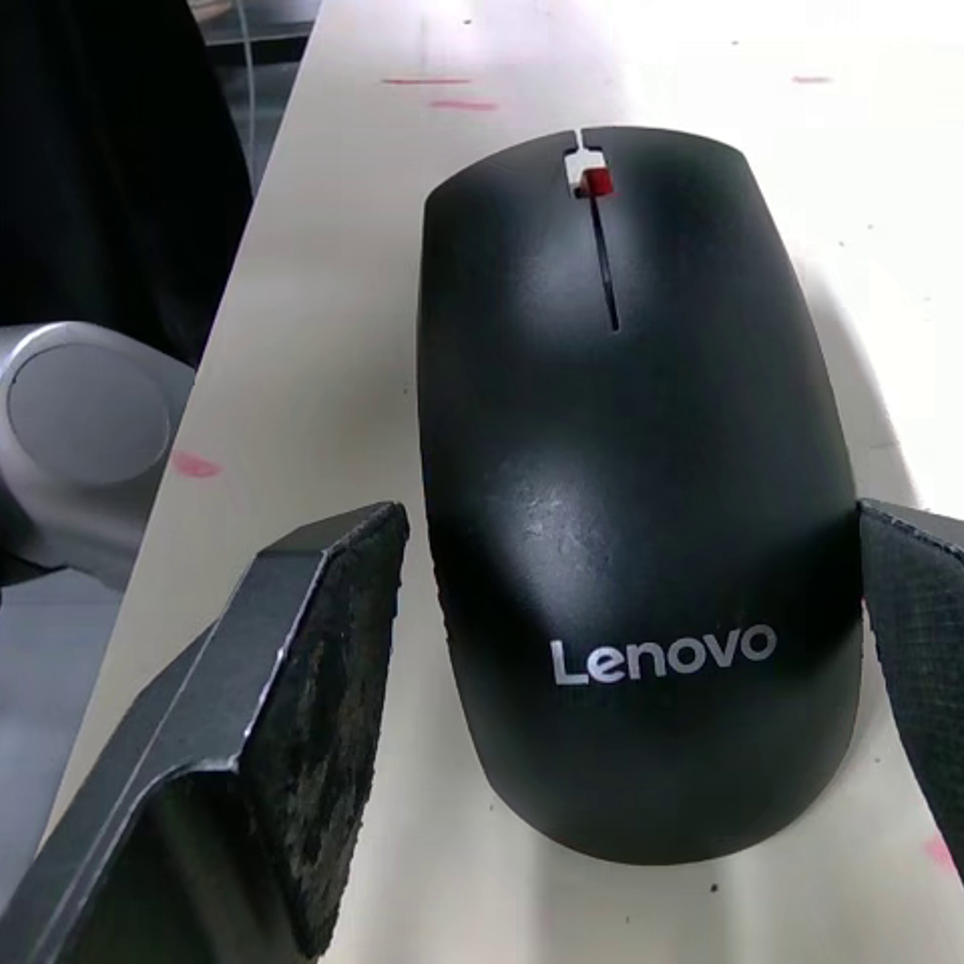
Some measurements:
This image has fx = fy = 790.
What's the grasp width for the mouse? Roughly is fine. Answer: I'd put it at 59 mm.
The mouse is how far from the camera? Roughly is fine. Answer: I'd say 96 mm.
Give me the longest visible dimension of the mouse. Roughly is fine. Answer: That's around 109 mm.
